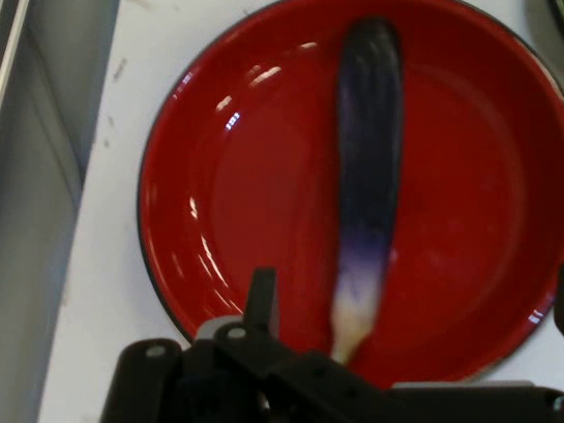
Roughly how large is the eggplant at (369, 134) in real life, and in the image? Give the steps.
True size: about 18.1 cm
Edges: (364, 338), (372, 17)
Apparent size = sqrt((372 - 364)^2 + (338 - 17)^2) = 321 px
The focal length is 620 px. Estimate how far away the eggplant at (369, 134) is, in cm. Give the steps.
Distance from the camera = focal length * true size / apparent size = 620 * 18.1 / 321 = 35.0 cm
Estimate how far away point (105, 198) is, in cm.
40.7
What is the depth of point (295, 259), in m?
0.36
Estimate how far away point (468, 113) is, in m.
0.37
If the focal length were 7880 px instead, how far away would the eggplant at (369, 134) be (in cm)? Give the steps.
Distance from the camera = focal length * true size / apparent size = 7880 * 18.1 / 321 = 444.3 cm
